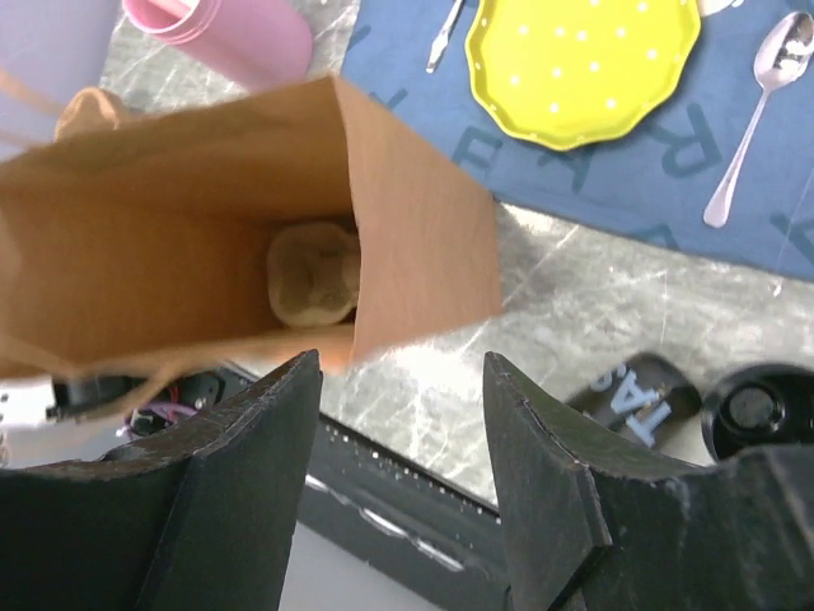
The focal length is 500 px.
Does a leftward nudge carry the bag at (176, 295) away from the centre or toward the centre of the image?
(1) toward the centre
(2) away from the centre
(2) away from the centre
If a printed copy of the photo were rotated by 180 degrees once, where would the yellow plate at (566, 73) be, right or left?
(1) right
(2) left
(2) left
